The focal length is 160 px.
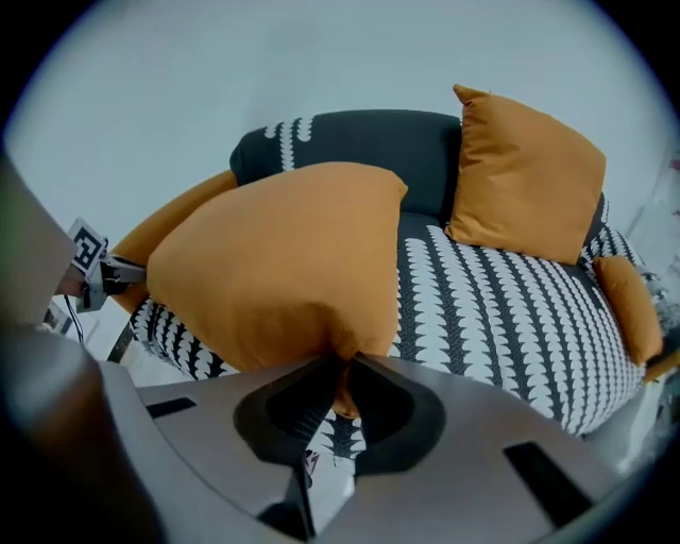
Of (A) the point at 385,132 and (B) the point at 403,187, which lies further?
(A) the point at 385,132

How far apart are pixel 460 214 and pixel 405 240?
0.143 metres

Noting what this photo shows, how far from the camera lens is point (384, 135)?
1.114 feet

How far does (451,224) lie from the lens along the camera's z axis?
326 millimetres

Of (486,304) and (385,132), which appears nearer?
(486,304)

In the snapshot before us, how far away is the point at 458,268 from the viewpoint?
26.1 cm

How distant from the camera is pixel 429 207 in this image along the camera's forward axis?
15.94 inches

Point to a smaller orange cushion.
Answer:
(526, 181)

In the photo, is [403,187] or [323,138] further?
[323,138]

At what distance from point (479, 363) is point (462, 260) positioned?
200 millimetres

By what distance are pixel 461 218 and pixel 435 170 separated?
6.45 inches

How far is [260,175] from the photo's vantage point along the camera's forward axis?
0.471 m

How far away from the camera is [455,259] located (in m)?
0.278

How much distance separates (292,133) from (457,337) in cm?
63.3

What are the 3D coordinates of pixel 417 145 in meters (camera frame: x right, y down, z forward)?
(0.194, -0.336, 0.329)

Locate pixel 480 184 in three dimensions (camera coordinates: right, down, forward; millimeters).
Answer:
(276, -178, 236)

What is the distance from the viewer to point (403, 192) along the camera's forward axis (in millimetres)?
271

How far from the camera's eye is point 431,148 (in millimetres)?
322
